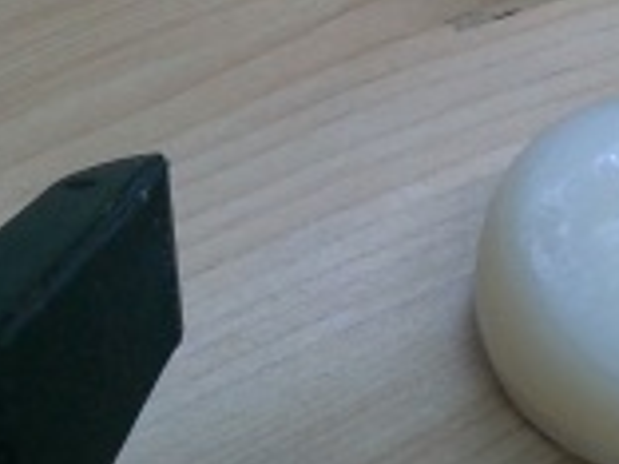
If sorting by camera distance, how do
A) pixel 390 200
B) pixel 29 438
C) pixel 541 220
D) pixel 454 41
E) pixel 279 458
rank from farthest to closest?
pixel 454 41
pixel 390 200
pixel 279 458
pixel 541 220
pixel 29 438

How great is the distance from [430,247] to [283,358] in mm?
37

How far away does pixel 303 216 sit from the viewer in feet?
0.602

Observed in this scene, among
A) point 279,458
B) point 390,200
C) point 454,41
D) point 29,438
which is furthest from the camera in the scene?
point 454,41

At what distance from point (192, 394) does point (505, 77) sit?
100 mm

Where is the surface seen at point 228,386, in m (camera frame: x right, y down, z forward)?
(-0.014, 0.028, 0.166)

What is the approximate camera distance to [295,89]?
7.87 inches

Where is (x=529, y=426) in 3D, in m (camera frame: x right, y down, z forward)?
(0.041, 0.036, 0.159)

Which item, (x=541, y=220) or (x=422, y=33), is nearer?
(x=541, y=220)

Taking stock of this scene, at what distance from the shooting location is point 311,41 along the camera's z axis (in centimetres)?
20.6

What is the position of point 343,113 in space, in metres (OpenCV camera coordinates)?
(0.008, -0.027, 0.196)

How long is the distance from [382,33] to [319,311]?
2.92 inches

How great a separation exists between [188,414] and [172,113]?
0.226 feet

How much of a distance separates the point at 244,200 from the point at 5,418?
11.9 cm

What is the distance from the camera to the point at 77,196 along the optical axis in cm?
8.7

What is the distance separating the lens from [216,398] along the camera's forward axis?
0.165m

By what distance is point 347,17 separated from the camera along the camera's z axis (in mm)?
210

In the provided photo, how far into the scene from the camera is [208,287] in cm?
17.6

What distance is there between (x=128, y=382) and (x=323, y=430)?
82 millimetres

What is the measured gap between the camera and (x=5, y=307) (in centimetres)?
6.9

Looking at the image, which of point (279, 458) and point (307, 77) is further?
point (307, 77)

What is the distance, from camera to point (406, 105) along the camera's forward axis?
19.6 centimetres

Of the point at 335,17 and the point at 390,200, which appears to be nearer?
the point at 390,200
